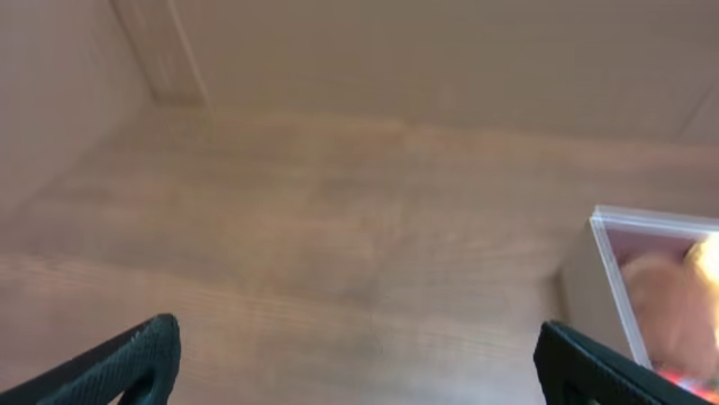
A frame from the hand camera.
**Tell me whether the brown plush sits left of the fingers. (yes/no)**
no

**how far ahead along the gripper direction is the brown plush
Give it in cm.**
15.8 centimeters

